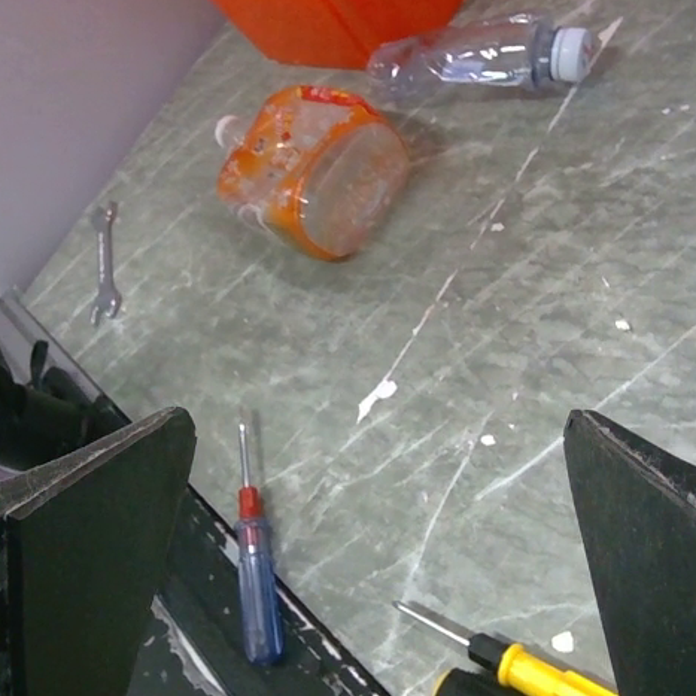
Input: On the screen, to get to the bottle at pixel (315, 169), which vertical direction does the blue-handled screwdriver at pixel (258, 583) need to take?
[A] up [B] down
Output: A
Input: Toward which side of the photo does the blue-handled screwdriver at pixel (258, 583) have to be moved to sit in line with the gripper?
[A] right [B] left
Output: A
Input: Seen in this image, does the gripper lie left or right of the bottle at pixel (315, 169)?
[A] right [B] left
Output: A
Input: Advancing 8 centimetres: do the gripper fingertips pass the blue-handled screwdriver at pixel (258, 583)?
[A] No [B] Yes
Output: B
